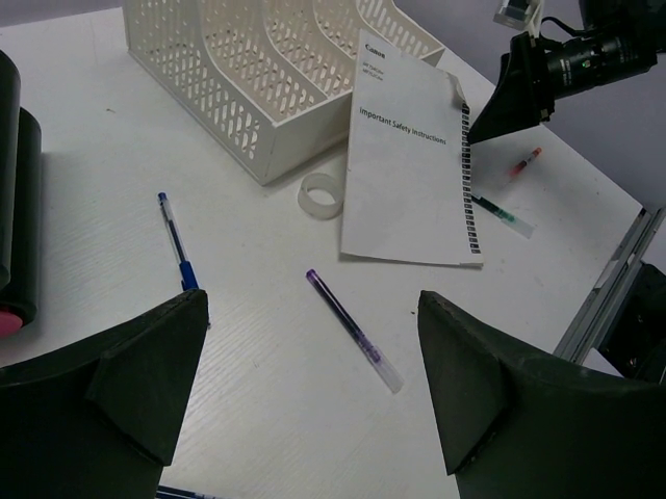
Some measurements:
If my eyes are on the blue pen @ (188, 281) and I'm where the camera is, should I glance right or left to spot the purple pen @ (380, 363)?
Right.
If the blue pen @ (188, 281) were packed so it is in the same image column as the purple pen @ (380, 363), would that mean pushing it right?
Yes.
